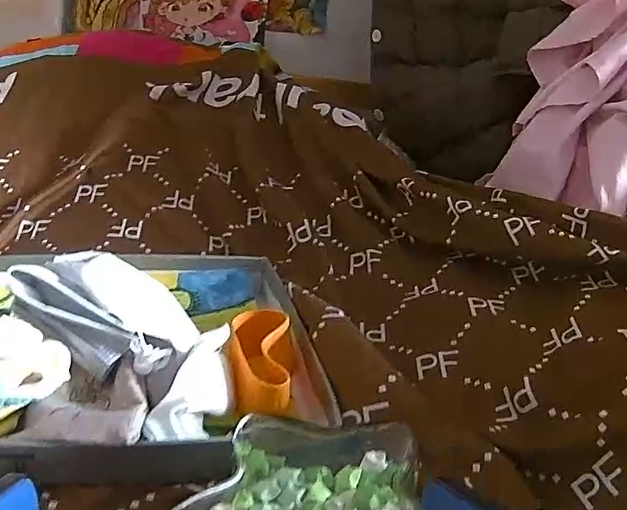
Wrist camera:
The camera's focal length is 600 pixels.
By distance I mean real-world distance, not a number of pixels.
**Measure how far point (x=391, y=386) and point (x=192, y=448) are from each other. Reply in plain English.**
approx 12.4 cm

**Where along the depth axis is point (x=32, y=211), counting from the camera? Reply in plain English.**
Around 58.4 cm.

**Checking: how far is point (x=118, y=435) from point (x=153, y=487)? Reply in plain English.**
It comes to 4.1 cm.

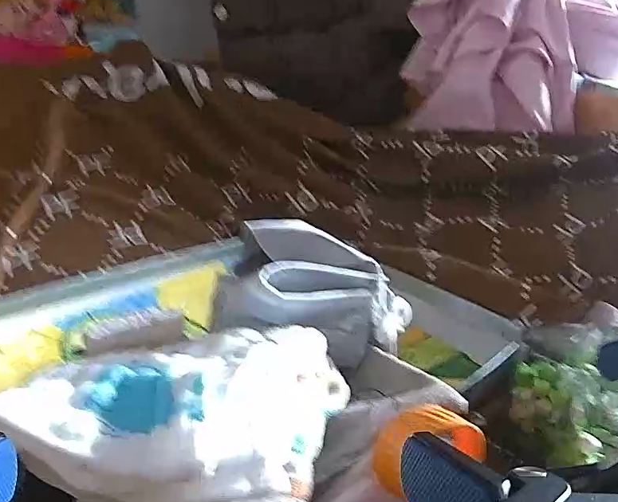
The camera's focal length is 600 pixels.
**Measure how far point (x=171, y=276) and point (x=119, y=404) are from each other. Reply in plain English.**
approx 26.2 cm

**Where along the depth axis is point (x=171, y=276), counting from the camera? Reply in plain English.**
Around 48.1 cm.

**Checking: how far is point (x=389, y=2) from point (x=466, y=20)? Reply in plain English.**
It comes to 14.8 cm.

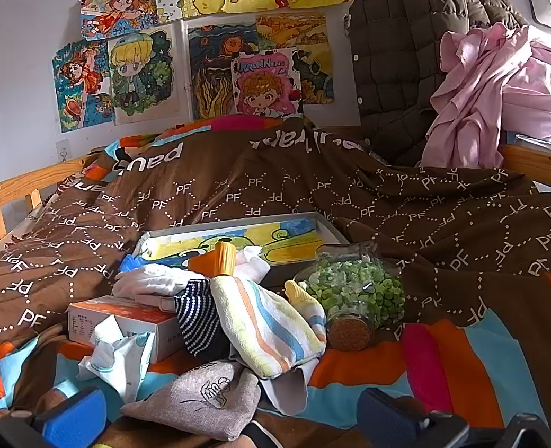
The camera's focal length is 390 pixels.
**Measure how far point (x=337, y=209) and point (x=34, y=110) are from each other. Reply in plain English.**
approx 138.1 cm

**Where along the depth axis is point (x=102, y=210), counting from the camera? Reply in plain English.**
Around 83.2 cm.

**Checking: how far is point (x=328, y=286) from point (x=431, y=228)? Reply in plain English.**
It comes to 26.5 cm.

